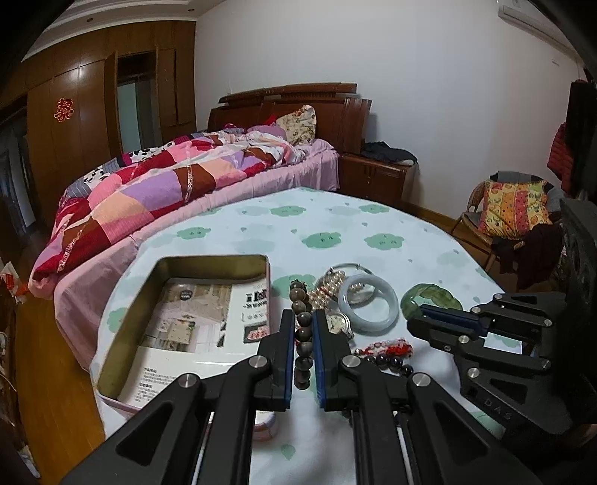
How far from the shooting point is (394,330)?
231mm

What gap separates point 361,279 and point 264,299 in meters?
0.12

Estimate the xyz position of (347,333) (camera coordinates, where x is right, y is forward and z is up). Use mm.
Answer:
(46, 217, -76)

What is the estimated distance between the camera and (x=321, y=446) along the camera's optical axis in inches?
5.25

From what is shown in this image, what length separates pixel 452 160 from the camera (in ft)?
4.61

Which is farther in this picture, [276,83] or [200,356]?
[276,83]

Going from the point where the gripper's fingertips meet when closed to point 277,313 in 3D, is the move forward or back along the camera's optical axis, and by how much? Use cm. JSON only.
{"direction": "forward", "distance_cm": 12.5}

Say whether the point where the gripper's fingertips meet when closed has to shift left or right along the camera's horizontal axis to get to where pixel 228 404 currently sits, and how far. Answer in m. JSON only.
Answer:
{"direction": "left", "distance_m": 0.021}

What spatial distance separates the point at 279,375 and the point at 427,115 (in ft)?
6.48

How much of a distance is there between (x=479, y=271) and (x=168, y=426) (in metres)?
0.42

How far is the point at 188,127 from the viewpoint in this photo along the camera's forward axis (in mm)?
2812

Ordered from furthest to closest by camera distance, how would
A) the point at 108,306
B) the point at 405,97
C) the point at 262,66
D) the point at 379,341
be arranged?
the point at 262,66, the point at 405,97, the point at 108,306, the point at 379,341

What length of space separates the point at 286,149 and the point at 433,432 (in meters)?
1.47

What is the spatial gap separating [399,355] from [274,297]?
160 millimetres

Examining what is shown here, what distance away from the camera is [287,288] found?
292 mm

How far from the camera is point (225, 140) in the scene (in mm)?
1496

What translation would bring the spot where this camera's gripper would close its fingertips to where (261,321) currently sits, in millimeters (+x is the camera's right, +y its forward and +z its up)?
(-42, 108, -34)

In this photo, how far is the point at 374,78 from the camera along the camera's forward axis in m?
1.39

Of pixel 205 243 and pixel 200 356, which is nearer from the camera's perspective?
pixel 200 356

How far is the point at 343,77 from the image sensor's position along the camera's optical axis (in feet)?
5.01

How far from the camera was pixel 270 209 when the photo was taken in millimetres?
459

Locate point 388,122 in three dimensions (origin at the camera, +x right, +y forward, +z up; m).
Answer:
(0.720, 1.557, 1.104)

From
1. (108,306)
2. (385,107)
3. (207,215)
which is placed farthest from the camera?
(385,107)

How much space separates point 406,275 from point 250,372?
28.6 cm

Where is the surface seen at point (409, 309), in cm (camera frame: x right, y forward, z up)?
(8.3, 15.9, -4.0)

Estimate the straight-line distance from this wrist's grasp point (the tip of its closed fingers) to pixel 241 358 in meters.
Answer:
0.11

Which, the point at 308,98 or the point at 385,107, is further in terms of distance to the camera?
the point at 308,98
